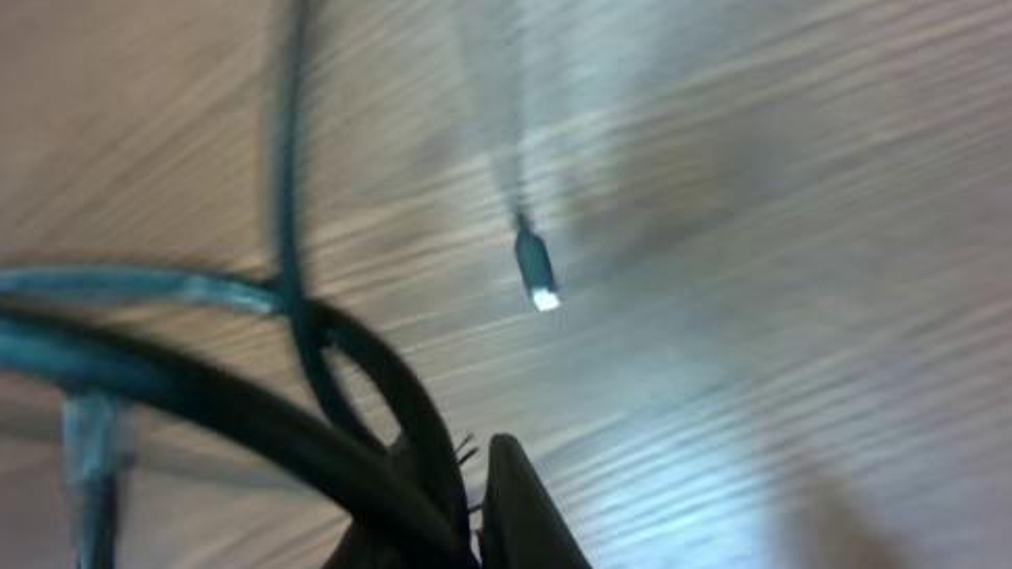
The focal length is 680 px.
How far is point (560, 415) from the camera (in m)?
0.387
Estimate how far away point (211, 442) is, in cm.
43.7
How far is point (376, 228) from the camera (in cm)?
39.0
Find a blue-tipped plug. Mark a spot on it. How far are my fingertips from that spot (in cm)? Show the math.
Where the fingertips would meet: at (476, 466), depth ≈ 9.5 cm
Blue-tipped plug: at (533, 253), depth ≈ 37.4 cm
Forward = object depth - fingertip depth = 37.4 - 9.5 = 27.9 cm
Right of the fingertips ≈ 3.0 cm
Down from the fingertips ≈ -1.5 cm
Distance = √(forward² + right² + down²) = √(27.9² + 3.0² + (-1.5)²) = 28.1 cm
